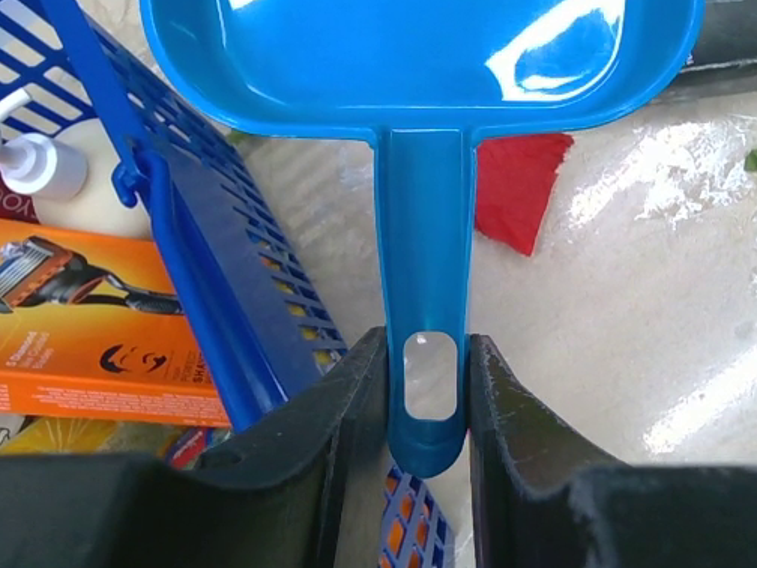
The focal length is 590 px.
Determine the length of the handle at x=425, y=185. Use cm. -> 7.9 centimetres
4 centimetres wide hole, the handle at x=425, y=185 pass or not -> yes
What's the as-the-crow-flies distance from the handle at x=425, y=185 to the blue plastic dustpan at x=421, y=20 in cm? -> 4.0 centimetres
